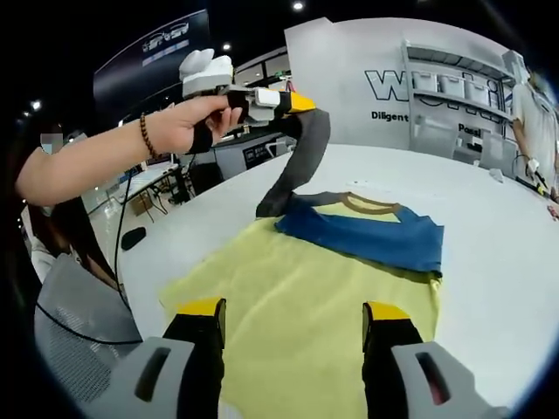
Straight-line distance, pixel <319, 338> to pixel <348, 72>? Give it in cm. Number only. 286.4
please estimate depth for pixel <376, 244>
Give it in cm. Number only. 25.9
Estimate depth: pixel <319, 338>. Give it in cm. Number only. 16.2
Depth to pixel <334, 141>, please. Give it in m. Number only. 2.557
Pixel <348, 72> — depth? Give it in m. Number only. 1.879
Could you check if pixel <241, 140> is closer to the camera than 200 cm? No
